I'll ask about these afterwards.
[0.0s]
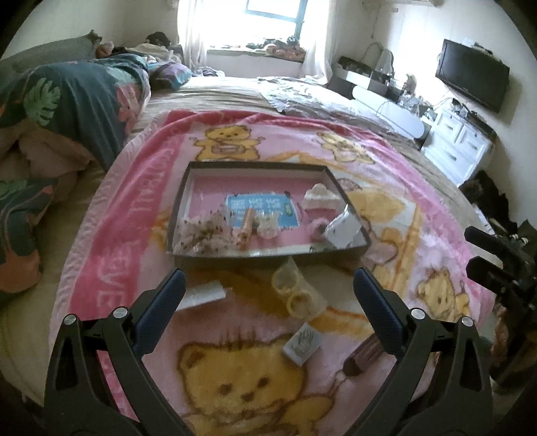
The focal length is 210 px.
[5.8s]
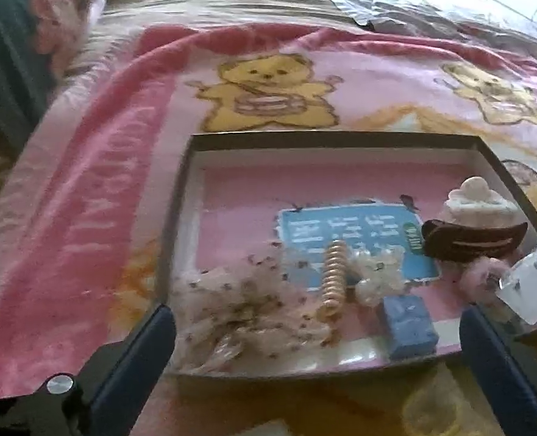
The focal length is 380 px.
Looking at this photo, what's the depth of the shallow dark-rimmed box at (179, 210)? 0.29 m.
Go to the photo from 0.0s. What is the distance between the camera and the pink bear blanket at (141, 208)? 0.33 m.
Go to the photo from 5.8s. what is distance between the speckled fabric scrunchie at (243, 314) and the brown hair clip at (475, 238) 0.19 m.
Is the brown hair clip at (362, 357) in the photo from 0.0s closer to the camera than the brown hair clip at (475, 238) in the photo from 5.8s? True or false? True.
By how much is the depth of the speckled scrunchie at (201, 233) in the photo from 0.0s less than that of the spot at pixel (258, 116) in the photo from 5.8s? 0.14 m.
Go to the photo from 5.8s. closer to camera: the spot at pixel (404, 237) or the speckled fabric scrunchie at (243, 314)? The speckled fabric scrunchie at (243, 314).
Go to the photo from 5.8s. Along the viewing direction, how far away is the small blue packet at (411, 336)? 0.21 m.
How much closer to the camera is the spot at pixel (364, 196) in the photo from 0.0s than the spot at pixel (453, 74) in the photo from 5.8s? 0.09 m.
